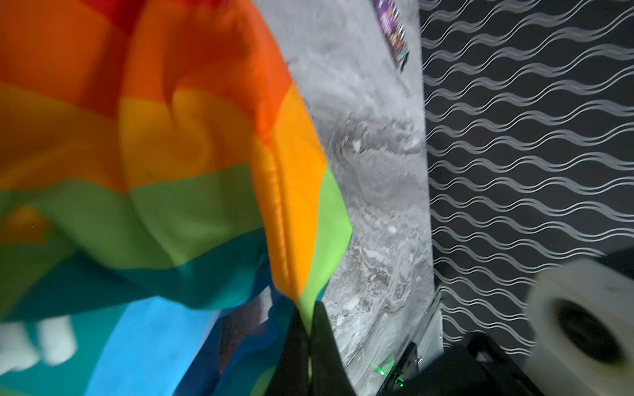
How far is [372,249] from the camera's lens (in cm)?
36.5

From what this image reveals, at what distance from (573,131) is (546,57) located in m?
0.14

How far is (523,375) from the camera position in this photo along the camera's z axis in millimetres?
120

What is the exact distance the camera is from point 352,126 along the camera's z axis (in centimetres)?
31.8

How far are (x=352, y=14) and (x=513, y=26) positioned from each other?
0.37m

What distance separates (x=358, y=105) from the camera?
0.33m

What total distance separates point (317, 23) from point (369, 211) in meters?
0.25

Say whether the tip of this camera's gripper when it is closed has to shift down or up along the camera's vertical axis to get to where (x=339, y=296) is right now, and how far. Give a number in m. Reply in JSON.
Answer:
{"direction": "down", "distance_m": 0.091}

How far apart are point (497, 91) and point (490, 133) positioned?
8.1 centimetres

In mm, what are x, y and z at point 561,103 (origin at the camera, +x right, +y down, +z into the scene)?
(458, -142, 405)

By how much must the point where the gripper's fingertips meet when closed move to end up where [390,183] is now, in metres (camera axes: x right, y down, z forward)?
(0.143, -0.057, 0.309)

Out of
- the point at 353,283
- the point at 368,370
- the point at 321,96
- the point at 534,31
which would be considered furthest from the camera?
the point at 534,31

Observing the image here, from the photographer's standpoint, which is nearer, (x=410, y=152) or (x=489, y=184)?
(x=410, y=152)

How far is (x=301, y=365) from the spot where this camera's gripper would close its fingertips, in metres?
0.03

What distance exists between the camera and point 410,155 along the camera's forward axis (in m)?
0.47

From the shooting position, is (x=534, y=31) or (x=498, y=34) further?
(x=498, y=34)

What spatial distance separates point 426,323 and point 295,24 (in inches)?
25.50

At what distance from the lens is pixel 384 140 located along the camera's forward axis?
38.7 centimetres

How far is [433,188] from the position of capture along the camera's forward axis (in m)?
0.59

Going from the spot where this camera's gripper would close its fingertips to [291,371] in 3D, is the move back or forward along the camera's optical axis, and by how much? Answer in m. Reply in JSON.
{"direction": "back", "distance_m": 0.034}

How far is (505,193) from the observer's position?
484mm

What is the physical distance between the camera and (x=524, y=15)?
42.1 centimetres

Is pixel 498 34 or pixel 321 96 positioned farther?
pixel 498 34

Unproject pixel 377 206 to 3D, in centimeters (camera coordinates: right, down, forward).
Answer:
(11.1, 3.0, 37.3)

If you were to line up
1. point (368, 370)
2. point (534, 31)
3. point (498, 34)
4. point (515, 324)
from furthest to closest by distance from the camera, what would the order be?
point (515, 324) > point (498, 34) > point (534, 31) > point (368, 370)

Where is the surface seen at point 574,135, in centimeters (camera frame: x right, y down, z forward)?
(47.5, -8.6, 39.9)

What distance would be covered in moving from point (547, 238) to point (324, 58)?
0.55m
